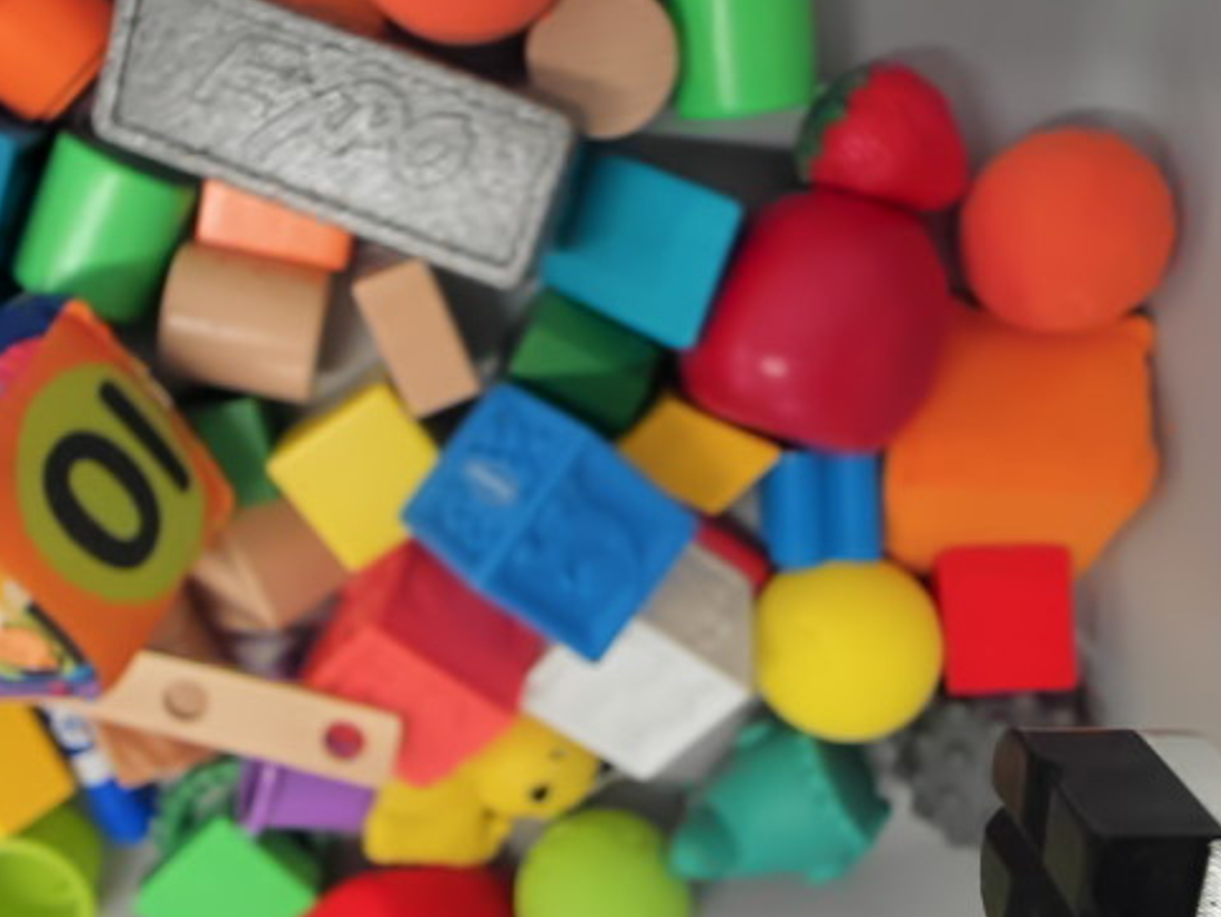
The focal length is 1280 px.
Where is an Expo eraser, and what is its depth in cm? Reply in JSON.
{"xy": [333, 120], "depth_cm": 34.5}
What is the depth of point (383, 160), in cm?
34.6
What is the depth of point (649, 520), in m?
0.369
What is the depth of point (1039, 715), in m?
0.423
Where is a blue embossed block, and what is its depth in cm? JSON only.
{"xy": [548, 518], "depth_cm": 35.4}
